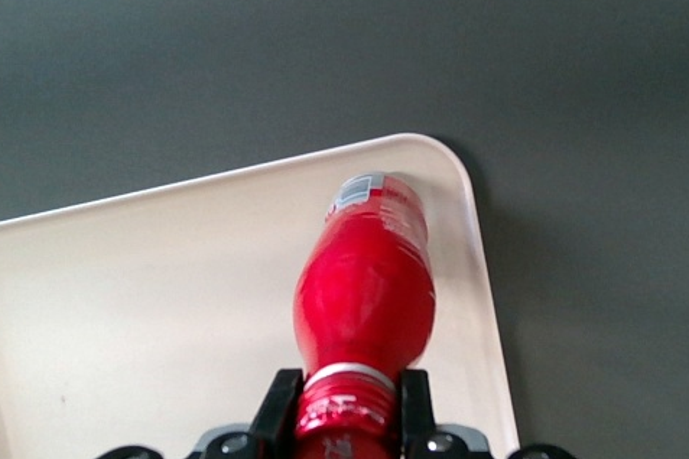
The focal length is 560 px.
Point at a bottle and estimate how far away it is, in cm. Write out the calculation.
Pixel: (364, 295)
Edge pixels: (297, 339), (427, 342)
Apparent size = sqrt((427 - 297)^2 + (342 - 339)^2) = 130 px
Real size: about 3.8 cm
Distance from the camera = focal length * real size / apparent size = 560 * 3.8 / 130 = 16.4 cm
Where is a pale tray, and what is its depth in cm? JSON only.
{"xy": [127, 295], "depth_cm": 34.6}
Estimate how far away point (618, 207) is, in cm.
27.4
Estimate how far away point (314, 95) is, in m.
0.307
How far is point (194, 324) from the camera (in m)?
0.335
